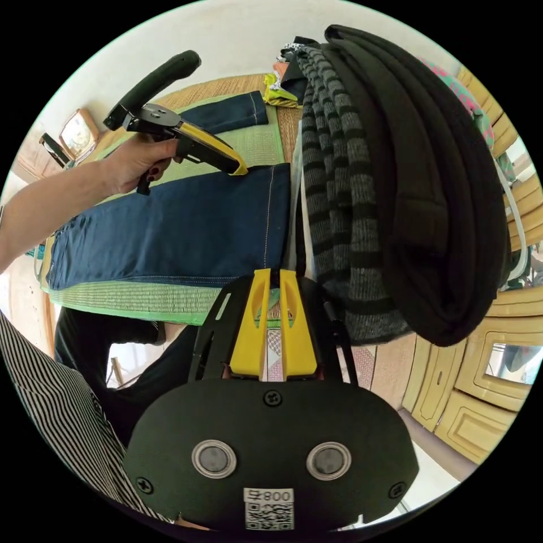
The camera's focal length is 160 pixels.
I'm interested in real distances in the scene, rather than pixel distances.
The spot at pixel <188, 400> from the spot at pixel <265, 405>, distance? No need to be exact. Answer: ~1 inch
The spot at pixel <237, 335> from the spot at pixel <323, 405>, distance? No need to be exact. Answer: ~2 inches
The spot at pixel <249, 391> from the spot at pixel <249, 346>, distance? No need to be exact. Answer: ~1 inch
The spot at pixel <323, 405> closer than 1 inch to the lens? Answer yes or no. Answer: No
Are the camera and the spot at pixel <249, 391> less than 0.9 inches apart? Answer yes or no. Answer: No
